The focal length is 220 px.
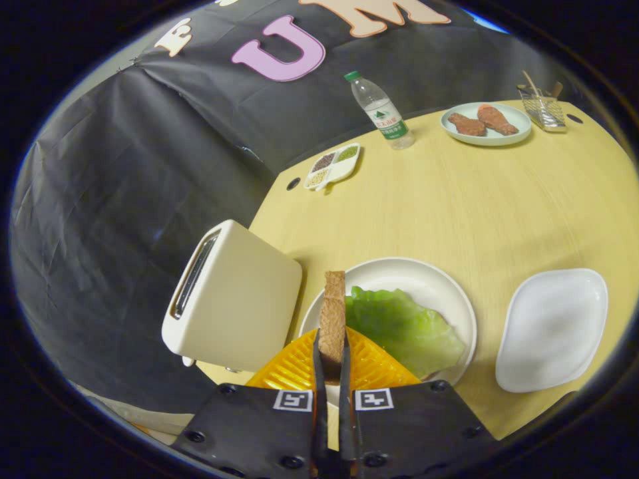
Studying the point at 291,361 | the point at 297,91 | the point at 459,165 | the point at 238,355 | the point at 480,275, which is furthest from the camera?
the point at 297,91

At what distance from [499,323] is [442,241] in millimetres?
134

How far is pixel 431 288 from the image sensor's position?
0.660 ft

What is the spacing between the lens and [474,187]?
24.8cm

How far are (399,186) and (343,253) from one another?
16.4 cm

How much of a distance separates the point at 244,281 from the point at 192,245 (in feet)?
1.90

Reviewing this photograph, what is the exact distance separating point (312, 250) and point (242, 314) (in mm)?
180

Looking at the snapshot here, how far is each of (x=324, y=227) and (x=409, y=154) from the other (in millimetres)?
250

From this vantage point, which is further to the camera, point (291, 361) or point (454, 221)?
point (454, 221)

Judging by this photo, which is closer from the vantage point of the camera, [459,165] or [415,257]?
[415,257]

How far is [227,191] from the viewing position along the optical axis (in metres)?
0.80

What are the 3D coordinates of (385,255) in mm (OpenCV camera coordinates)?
(88, 24, 284)

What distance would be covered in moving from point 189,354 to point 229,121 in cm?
87.2

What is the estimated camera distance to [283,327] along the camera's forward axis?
0.924 feet

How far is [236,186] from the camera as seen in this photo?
0.82m

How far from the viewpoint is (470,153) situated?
28.8cm

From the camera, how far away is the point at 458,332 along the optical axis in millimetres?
154

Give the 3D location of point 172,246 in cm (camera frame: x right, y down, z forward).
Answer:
(-52.2, 2.2, 64.7)

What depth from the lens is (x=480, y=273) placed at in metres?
0.18

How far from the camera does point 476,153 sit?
11.03 inches

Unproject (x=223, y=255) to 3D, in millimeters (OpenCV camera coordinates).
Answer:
(-116, 22, 246)

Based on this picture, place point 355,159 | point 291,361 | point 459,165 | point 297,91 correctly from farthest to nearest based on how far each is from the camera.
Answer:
point 297,91, point 355,159, point 459,165, point 291,361

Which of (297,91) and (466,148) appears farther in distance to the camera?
(297,91)
